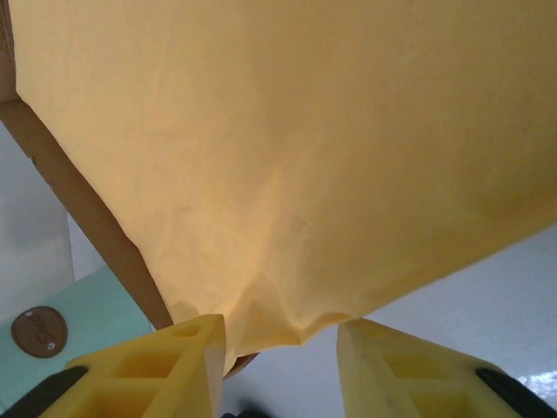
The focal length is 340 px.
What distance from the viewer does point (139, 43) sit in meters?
0.112

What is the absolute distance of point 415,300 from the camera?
0.426 ft

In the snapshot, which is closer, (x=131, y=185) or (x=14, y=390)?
(x=131, y=185)

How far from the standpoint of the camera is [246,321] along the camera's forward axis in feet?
0.417

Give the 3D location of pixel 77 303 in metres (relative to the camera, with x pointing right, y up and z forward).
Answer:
(-0.204, -0.096, 0.346)

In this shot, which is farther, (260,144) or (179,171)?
(179,171)

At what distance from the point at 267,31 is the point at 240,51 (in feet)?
0.035

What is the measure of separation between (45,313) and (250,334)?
0.307m

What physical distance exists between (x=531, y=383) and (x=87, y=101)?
204 mm

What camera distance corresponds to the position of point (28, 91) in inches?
7.21

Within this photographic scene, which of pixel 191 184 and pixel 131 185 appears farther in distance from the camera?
pixel 131 185

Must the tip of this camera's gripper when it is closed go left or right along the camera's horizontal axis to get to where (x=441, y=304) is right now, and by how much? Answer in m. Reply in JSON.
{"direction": "right", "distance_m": 0.058}

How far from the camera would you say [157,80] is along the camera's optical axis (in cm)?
11.5

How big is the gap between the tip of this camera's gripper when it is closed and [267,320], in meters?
0.022

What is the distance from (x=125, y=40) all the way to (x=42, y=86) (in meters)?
0.086

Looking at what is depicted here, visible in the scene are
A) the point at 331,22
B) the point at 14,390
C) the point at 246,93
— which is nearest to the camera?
the point at 331,22

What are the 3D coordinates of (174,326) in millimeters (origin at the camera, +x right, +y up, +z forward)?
(-25, -28, 82)

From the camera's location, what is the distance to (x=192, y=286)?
0.527 ft

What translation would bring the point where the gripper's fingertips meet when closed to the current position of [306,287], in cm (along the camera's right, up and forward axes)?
(0.7, 1.1, 0.4)

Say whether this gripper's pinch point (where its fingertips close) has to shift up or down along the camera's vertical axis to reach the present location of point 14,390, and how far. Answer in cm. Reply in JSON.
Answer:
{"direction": "down", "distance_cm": 12.4}

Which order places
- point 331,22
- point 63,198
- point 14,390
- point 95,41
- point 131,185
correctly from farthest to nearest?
point 14,390
point 63,198
point 131,185
point 95,41
point 331,22

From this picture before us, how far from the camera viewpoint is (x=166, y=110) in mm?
119

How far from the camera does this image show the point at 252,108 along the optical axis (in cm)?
9.3

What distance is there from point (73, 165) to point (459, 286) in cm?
20.3

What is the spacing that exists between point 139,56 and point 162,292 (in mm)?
110

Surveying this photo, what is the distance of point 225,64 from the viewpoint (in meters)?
0.092

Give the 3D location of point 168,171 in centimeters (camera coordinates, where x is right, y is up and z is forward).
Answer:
(-4.3, 1.5, 13.6)
